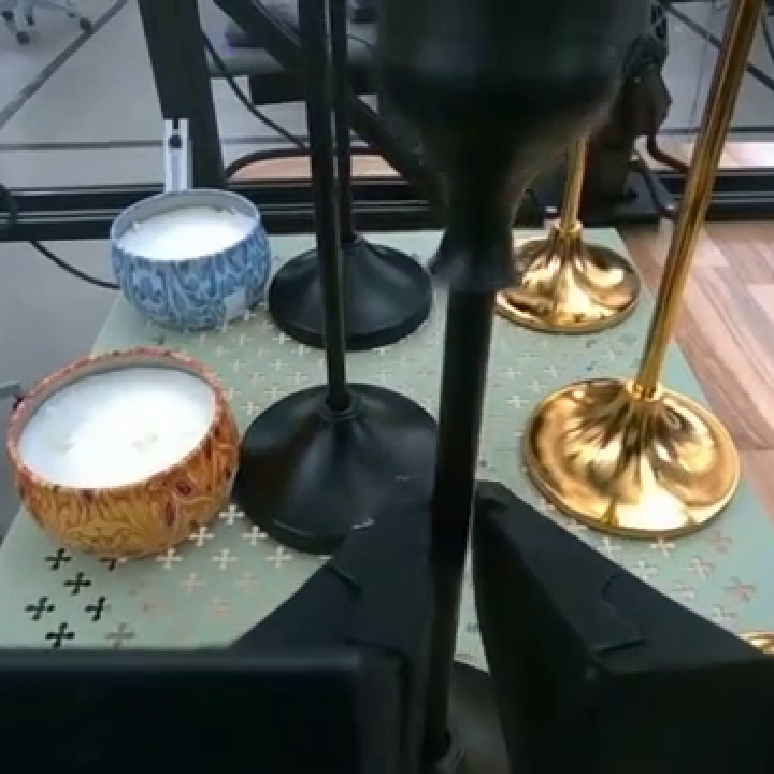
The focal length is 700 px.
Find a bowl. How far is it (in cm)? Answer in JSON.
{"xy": [119, 428], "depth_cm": 19.9}
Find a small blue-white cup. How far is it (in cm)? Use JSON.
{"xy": [192, 291], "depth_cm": 26.1}
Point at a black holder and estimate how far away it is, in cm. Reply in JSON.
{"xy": [338, 441], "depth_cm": 20.7}
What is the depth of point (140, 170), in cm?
273.0
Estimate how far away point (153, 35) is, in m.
0.522
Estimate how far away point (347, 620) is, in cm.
6.3
